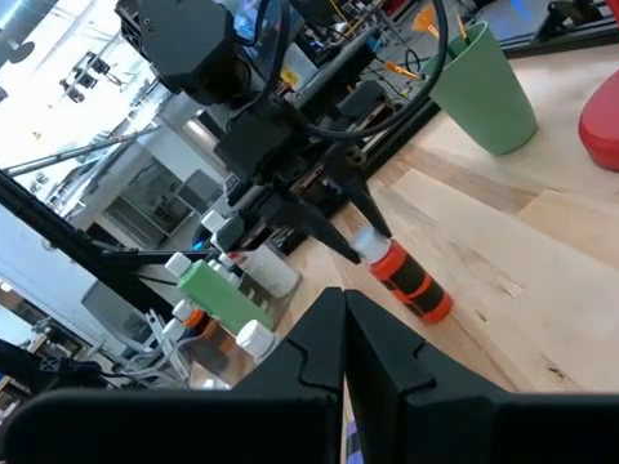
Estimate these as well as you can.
What is the distance between the camera and the spot at (7, 154)?
(A) 4.24m (B) 7.67m (C) 13.89m (D) 25.15m

(A) 4.24m

depth from camera for the red bottle located at (410, 281)
(A) 0.34m (B) 0.49m

(A) 0.34m

What is the depth value of the spot at (337, 328)?
(A) 0.35m (B) 0.73m (C) 0.08m (D) 0.17m

(C) 0.08m

how far away is the spot at (133, 169) from the camera in this shot
(A) 7.07m (B) 4.74m

(B) 4.74m

